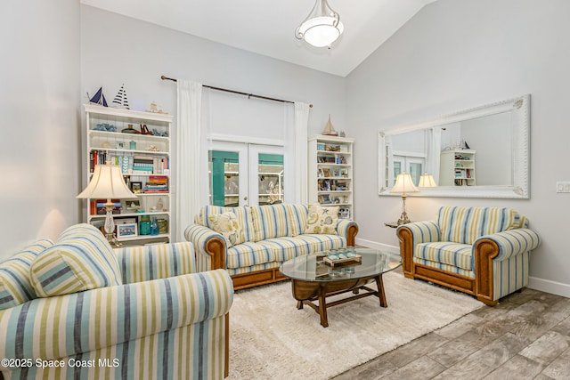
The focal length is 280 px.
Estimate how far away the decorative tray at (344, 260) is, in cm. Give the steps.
Opposite edges: (323, 261), (361, 260)
Physical span: about 36.3 cm
Apparent span = sqrt((361 - 323)^2 + (261 - 260)^2) = 38 px
Depth = focal length * physical span / apparent span = 280 * 36.3 / 38 = 267.5 cm
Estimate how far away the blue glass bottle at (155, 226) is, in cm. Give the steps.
Opposite edges: (154, 216), (154, 235)
Physical span: about 25.0 cm
Apparent span = 235 - 216 = 19 px
Depth = focal length * physical span / apparent span = 280 * 25.0 / 19 = 368.4 cm
